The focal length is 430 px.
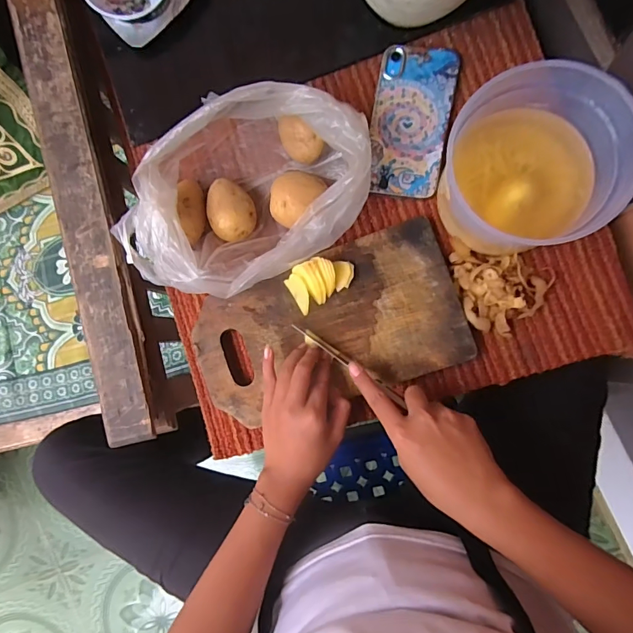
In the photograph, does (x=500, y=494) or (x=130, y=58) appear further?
(x=130, y=58)

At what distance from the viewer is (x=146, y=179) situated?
40.8cm

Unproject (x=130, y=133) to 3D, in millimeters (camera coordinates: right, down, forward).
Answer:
(-218, -212, 489)

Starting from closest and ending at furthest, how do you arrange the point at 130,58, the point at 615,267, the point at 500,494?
1. the point at 500,494
2. the point at 615,267
3. the point at 130,58

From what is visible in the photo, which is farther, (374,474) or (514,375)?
(374,474)

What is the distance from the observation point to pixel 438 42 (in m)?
0.475

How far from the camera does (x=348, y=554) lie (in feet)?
1.156

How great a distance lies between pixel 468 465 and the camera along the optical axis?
0.340 m

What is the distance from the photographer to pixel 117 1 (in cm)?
47.7

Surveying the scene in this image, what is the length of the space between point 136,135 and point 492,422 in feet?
1.779

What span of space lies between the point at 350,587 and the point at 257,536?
0.287 feet

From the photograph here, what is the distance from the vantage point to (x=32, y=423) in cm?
71.4

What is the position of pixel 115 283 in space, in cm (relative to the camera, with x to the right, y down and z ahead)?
(-21.7, -3.5, 44.2)

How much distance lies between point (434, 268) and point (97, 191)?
1.196 ft

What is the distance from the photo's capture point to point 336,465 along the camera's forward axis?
52.1 cm

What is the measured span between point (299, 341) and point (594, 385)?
1.080 feet

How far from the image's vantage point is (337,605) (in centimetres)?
31.2

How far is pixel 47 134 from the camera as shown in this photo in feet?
1.493

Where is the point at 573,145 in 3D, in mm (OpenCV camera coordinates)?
(233, -156, 425)

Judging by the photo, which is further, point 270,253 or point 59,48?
point 59,48

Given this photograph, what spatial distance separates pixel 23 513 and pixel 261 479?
0.951 metres

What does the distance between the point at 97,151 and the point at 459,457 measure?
0.473 meters

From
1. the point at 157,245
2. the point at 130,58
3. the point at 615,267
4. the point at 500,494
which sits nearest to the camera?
the point at 500,494
